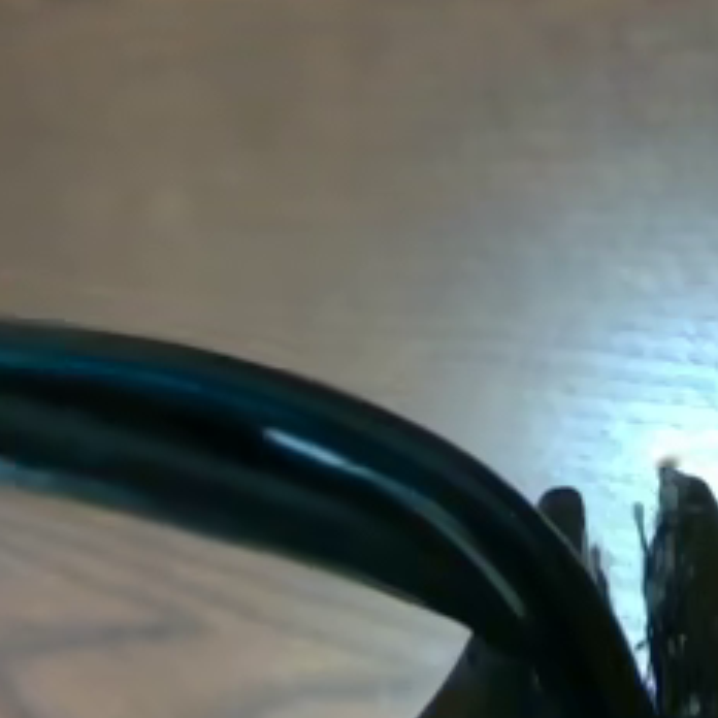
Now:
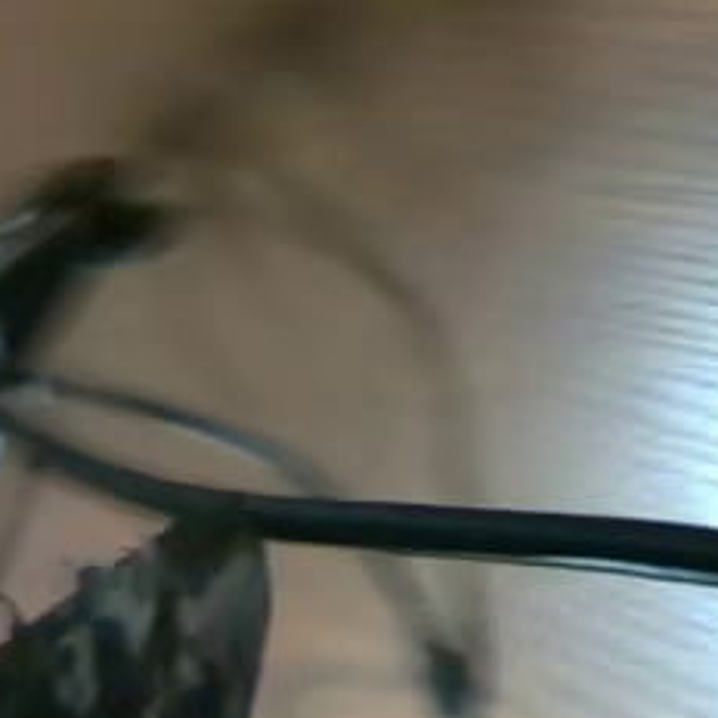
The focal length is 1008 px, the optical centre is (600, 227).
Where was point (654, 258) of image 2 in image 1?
[560, 215]
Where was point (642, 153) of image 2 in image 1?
[539, 119]
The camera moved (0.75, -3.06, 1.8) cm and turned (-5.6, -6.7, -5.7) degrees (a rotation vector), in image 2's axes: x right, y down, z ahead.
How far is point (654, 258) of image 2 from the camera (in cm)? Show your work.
In image 1: (560, 215)
Lens distortion: small
Without the rotation = (560, 215) rotated by (5.6, 6.7, 5.7) degrees = (684, 118)
Parallax in y = 118 - 258 = -140 px
Pixels from centre = 118 - 227 = -109 px
Depth = (focal length * move down - pixels from centre * move ahead) / parallax = (1008 * (-3.06) - (-109) * 1.8) / (-140) = (-3084.48 - (-196.2)) / (-140) = -2888.28 / (-140) = 20.6 cm
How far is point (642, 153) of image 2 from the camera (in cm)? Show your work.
In image 1: (539, 119)
Lens distortion: small
Without the rotation = (539, 119) rotated by (5.6, 6.7, 5.7) degrees = (673, 18)
Parallax in y = 18 - 153 = -135 px
Pixels from centre = 18 - 227 = -209 px
Depth = (focal length * move down - pixels from centre * move ahead) / parallax = (1008 * (-3.06) - (-209) * 1.8) / (-135) = (-3084.48 - (-376.2)) / (-135) = -2708.28 / (-135) = 20.1 cm
